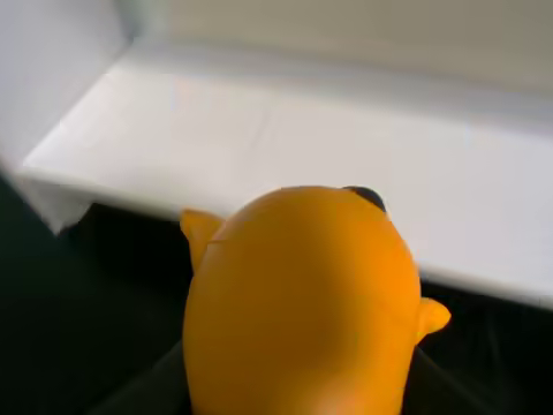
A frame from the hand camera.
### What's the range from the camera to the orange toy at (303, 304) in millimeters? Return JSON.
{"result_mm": 65}

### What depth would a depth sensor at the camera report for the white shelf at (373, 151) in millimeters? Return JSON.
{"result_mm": 276}

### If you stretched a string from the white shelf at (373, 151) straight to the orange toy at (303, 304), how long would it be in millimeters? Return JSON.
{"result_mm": 229}

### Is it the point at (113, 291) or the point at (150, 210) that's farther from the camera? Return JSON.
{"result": "point at (113, 291)"}

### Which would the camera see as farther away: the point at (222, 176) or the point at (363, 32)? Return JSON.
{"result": "point at (363, 32)"}

